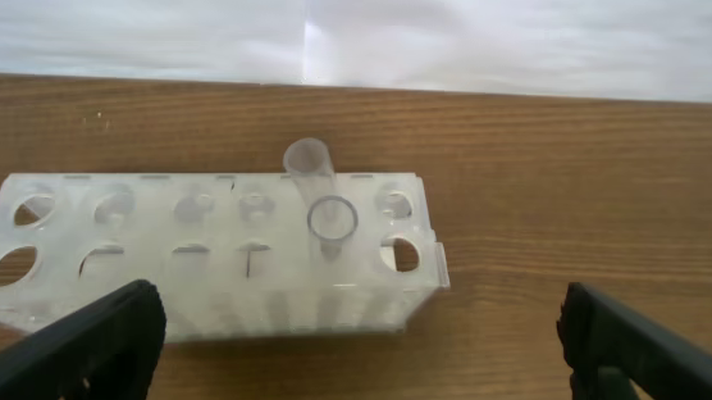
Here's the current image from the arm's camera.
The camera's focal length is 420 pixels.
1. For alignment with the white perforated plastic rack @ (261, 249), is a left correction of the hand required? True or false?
True
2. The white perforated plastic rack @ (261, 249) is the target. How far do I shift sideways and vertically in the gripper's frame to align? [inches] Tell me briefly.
It's 1.7in to the left and 1.4in down.
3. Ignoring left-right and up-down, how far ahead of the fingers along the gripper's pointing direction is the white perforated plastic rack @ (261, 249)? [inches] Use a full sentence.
Measured along the approach axis, the fingertips are short of the white perforated plastic rack @ (261, 249) by 2.7in.
